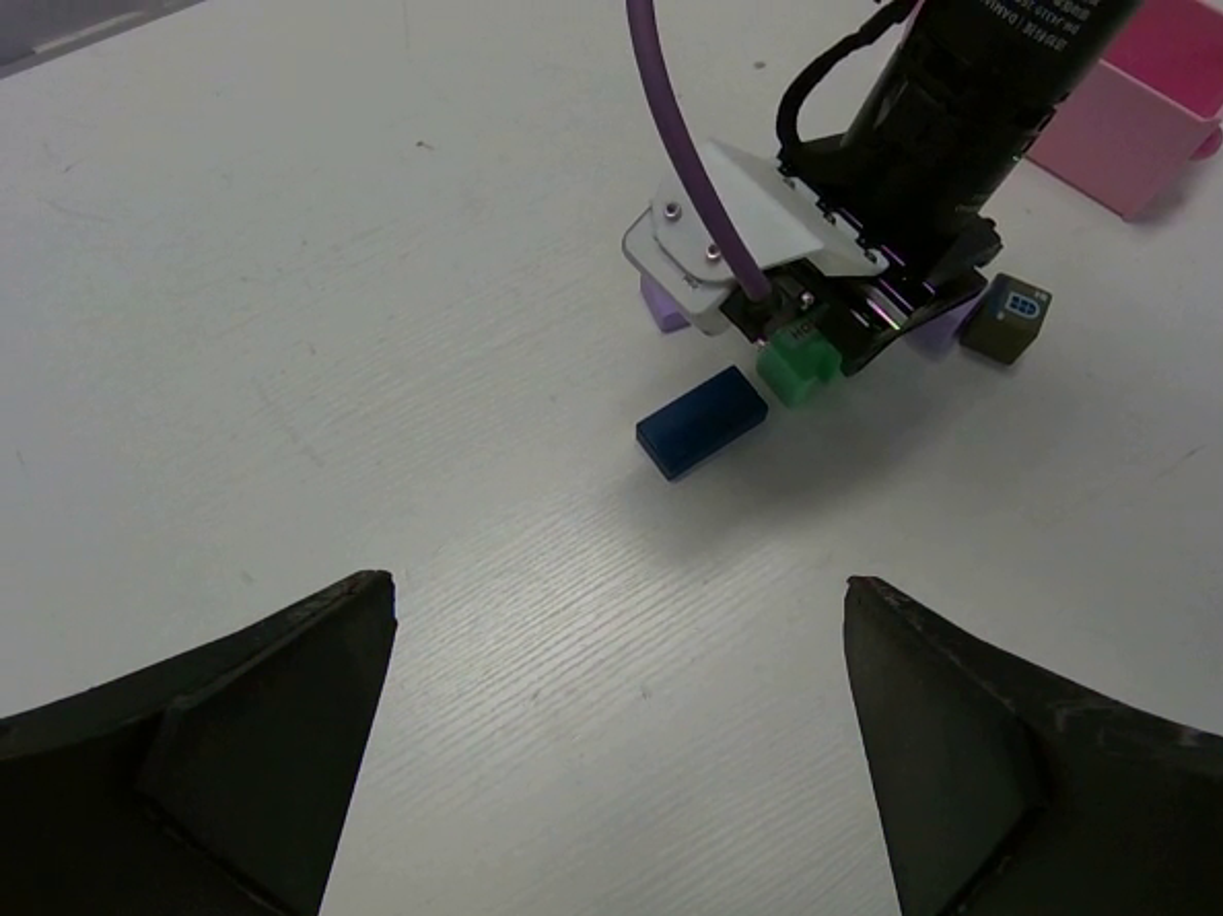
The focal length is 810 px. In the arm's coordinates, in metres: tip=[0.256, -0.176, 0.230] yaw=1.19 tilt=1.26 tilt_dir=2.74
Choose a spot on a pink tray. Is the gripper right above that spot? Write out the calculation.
Pink tray: pixel (1154, 101)
Where the gripper would land: (605, 724)
Error right in the picture ≈ 0.265 m
Error up in the picture ≈ 0.291 m
Picture right, in the arm's axes = (cos(yaw), sin(yaw)) = (cos(1.19), sin(1.19)) = (0.372, 0.928)
Picture up, in the arm's axes = (-sin(yaw), cos(yaw)) = (-0.928, 0.372)
Move = error right × picture right + error up × picture up = 0.265 × (0.372, 0.928) + 0.291 × (-0.928, 0.372) = (-0.171, 0.354) m
Goal = tip + move = (0.256, -0.176) + (-0.171, 0.354) = (0.085, 0.178) m
Length of the move = √((-0.171)² + 0.354²) = 0.393 m
Lined up (within 0.02 m)? 0.393 ≥ 0.02, so no
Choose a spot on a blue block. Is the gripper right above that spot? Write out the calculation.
Blue block: pixel (701, 420)
Where the gripper would land: (605, 724)
Error right in the picture ≈ 0.043 m
Error up in the picture ≈ 0.140 m
Picture right, in the arm's axes = (cos(yaw), sin(yaw)) = (cos(1.19), sin(1.19)) = (0.372, 0.928)
Picture up, in the arm's axes = (-sin(yaw), cos(yaw)) = (-0.928, 0.372)
Move = error right × picture right + error up × picture up = 0.043 × (0.372, 0.928) + 0.140 × (-0.928, 0.372) = (-0.114, 0.092) m
Goal = tip + move = (0.256, -0.176) + (-0.114, 0.092) = (0.142, -0.084) m
Length of the move = √((-0.114)² + 0.092²) = 0.146 m
Lined up (within 0.02 m)? 0.146 ≥ 0.02, so no
